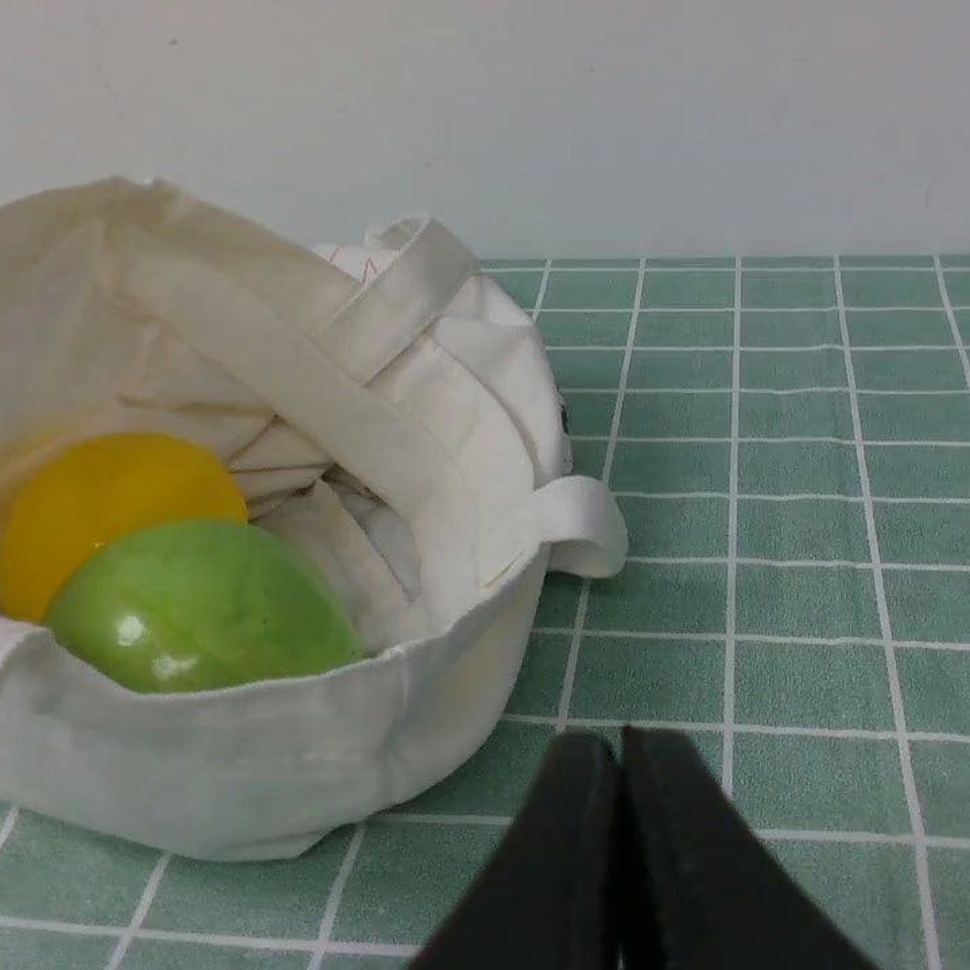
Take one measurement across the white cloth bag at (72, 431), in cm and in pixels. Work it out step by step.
True size ~ 17.8 cm
Opposite edges: (11, 203), (185, 852)
Size in the image = sqrt((185 - 11)**2 + (852 - 203)**2) = 672 px
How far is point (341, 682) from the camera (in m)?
0.26
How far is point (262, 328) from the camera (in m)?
0.40
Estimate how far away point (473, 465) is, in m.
0.39
